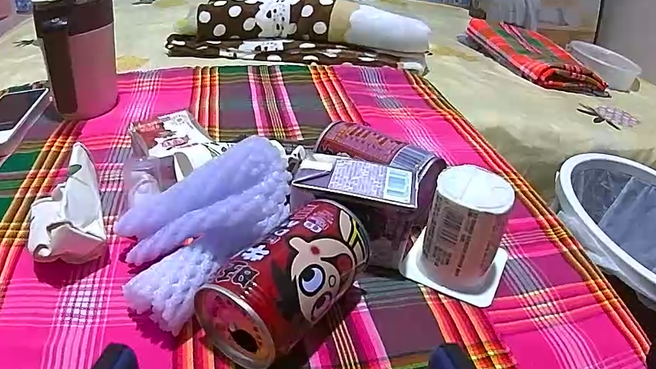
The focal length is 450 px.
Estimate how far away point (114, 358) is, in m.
0.100
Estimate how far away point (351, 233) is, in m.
0.226
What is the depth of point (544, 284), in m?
0.257
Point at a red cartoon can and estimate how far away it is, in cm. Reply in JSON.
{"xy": [277, 287], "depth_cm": 18.9}
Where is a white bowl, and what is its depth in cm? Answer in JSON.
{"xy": [617, 70], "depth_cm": 91.9}
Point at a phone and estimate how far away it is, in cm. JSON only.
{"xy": [1, 126], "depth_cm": 39.0}
